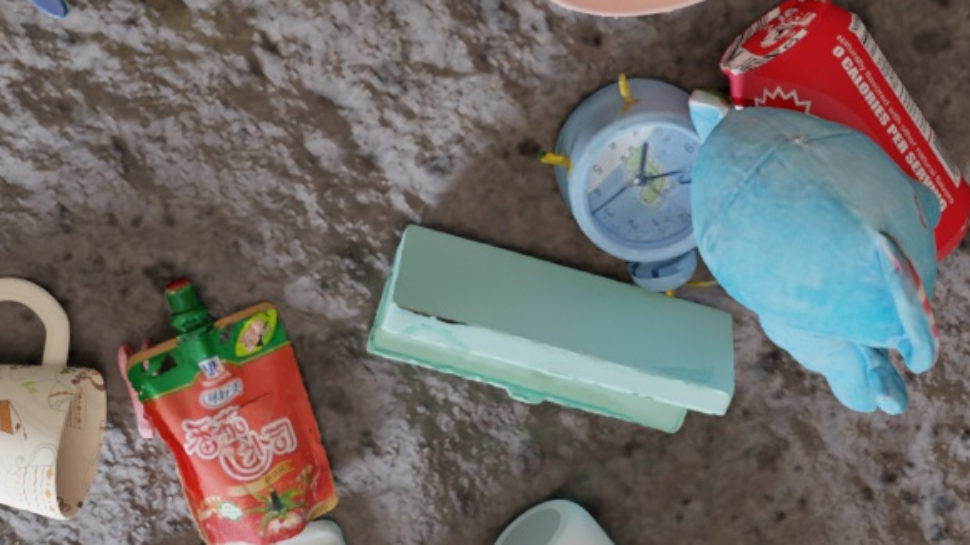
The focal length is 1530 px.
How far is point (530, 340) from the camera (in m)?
0.787
